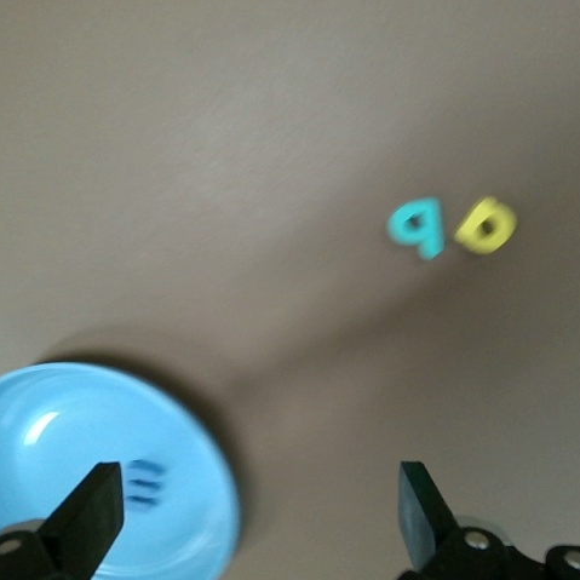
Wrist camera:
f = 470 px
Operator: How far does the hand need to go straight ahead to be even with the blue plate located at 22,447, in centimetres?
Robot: Roughly 15.6 cm ahead of the tips.
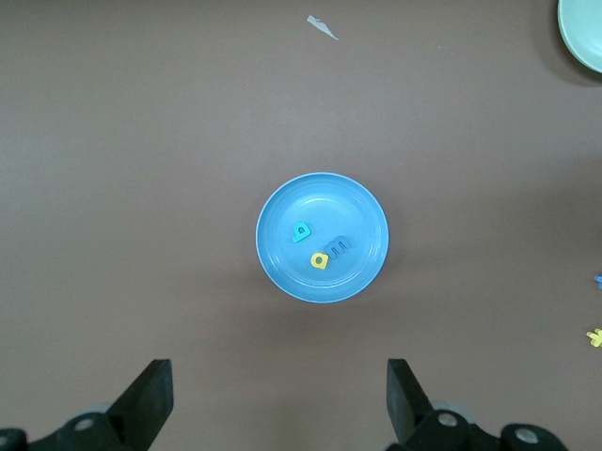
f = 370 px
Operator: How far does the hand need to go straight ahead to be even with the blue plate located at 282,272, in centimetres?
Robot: Roughly 39.8 cm ahead of the tips.
